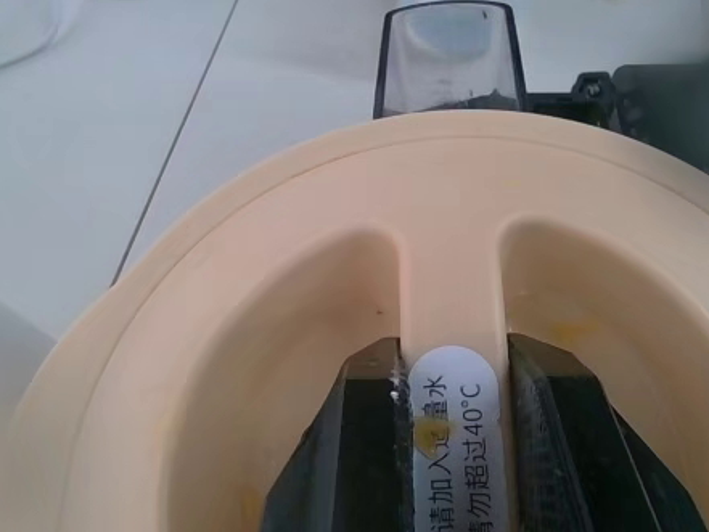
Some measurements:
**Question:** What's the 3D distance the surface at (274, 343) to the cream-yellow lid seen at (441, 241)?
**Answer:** 3.4 centimetres

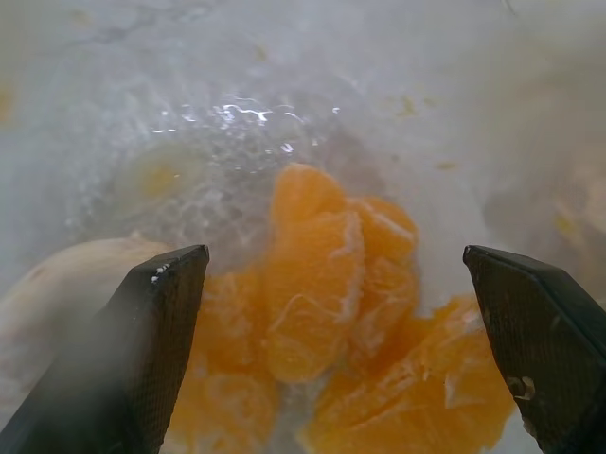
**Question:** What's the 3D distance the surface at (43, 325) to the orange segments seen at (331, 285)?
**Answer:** 7.4 centimetres

